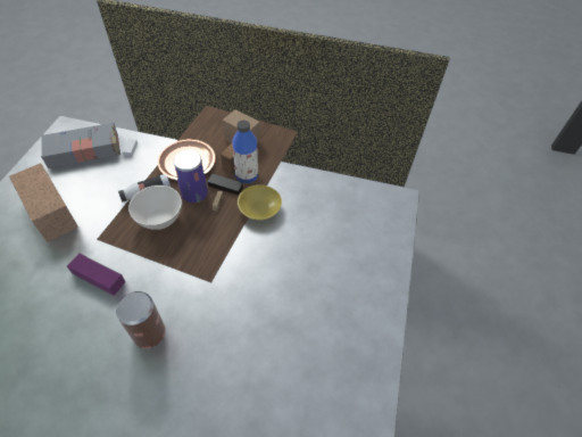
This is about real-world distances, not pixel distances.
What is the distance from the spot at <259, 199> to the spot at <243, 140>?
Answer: 15.6cm.
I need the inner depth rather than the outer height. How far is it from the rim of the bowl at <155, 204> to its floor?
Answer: 5.4cm.
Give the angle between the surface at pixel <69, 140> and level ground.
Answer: 0°.
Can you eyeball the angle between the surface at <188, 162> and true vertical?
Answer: 89°.
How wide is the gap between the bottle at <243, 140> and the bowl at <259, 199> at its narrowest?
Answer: 3.6cm.
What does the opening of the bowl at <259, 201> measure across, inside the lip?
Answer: 10.3cm.
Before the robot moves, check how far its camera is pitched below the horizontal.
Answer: 52°.
